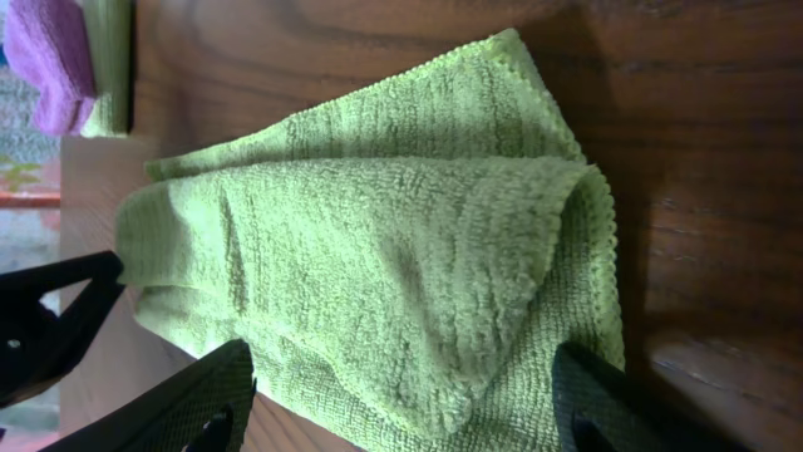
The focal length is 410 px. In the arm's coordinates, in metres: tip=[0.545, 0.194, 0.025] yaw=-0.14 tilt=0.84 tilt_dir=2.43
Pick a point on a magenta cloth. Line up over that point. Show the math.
Magenta cloth: at (45, 43)
Where the gripper would land: (430, 360)
Gap right in the picture ≈ -0.364 m
Gap up in the picture ≈ 0.176 m
Picture right, in the arm's axes = (cos(yaw), sin(yaw)) = (cos(-0.14), sin(-0.14)) = (0.990, -0.140)
Picture up, in the arm's axes = (-sin(yaw), cos(yaw)) = (0.140, 0.990)
Move = gap right · picture right + gap up · picture up = -0.364 · (0.990, -0.140) + 0.176 · (0.140, 0.990) = (-0.336, 0.225) m
Goal = tip + move = (0.545, 0.194) + (-0.336, 0.225) = (0.209, 0.419) m
Distance to move = √((-0.336)² + 0.225²) = 0.404 m
Lined up before the move (within 0.02 m)? 0.404 ≥ 0.02, so no
